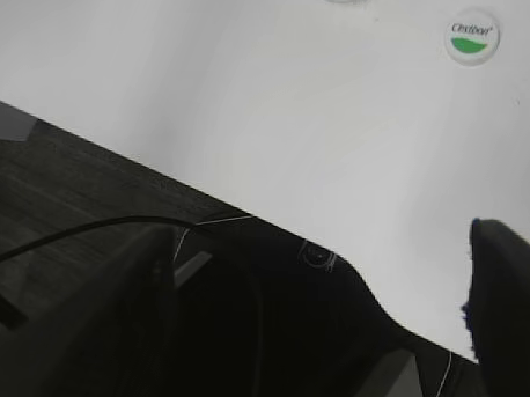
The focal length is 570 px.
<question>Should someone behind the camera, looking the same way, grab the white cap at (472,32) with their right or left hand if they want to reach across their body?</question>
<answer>left</answer>
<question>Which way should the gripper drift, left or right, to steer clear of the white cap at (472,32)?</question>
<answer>left</answer>
